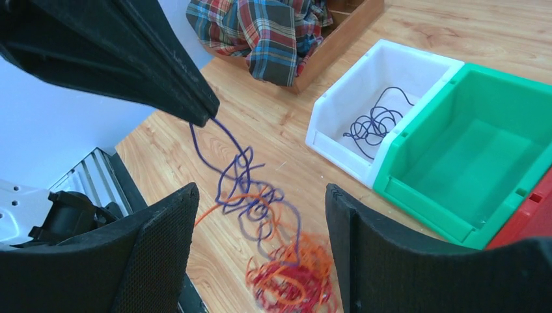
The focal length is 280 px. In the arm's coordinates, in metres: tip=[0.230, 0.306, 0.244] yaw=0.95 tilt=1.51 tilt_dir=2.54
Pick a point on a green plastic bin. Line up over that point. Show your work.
Green plastic bin: at (468, 160)
Going straight down, the gripper lands at: (338, 284)
Error right in the picture: about 0.180 m
Error up in the picture: about 0.127 m
Picture right, in the arm's axes = (cos(yaw), sin(yaw)) = (cos(0.95), sin(0.95)) = (0.582, 0.813)
Picture up, in the arm's axes = (-sin(yaw), cos(yaw)) = (-0.813, 0.582)
Move = error right * picture right + error up * picture up = 0.180 * (0.582, 0.813) + 0.127 * (-0.813, 0.582) = (0.002, 0.220) m
Goal = tip + move = (0.230, 0.306) + (0.002, 0.220) = (0.232, 0.526) m
Distance to move = sqrt(0.002^2 + 0.220^2) = 0.220 m
Lined up already (within 0.02 m)? 0.220 >= 0.02, so no
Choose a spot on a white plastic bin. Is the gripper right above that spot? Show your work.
White plastic bin: at (396, 65)
Going straight down, the gripper lands at: (338, 284)
Error right in the picture: about 0.133 m
Error up in the picture: about 0.273 m
Picture right, in the arm's axes = (cos(yaw), sin(yaw)) = (cos(0.95), sin(0.95)) = (0.582, 0.813)
Picture up, in the arm's axes = (-sin(yaw), cos(yaw)) = (-0.813, 0.582)
Move = error right * picture right + error up * picture up = 0.133 * (0.582, 0.813) + 0.273 * (-0.813, 0.582) = (-0.145, 0.267) m
Goal = tip + move = (0.230, 0.306) + (-0.145, 0.267) = (0.085, 0.573) m
Distance to move = sqrt((-0.145)^2 + 0.267^2) = 0.304 m
Lined up (within 0.02 m)? 0.304 >= 0.02, so no
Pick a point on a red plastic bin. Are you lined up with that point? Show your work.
Red plastic bin: at (532, 211)
Going straight down, the gripper lands at: (338, 284)
Error right in the picture: about 0.177 m
Error up in the picture: about 0.026 m
Picture right, in the arm's axes = (cos(yaw), sin(yaw)) = (cos(0.95), sin(0.95)) = (0.582, 0.813)
Picture up, in the arm's axes = (-sin(yaw), cos(yaw)) = (-0.813, 0.582)
Move = error right * picture right + error up * picture up = 0.177 * (0.582, 0.813) + 0.026 * (-0.813, 0.582) = (0.082, 0.159) m
Goal = tip + move = (0.230, 0.306) + (0.082, 0.159) = (0.312, 0.465) m
Distance to move = sqrt(0.082^2 + 0.159^2) = 0.179 m
Lined up (within 0.02 m)? 0.179 >= 0.02, so no
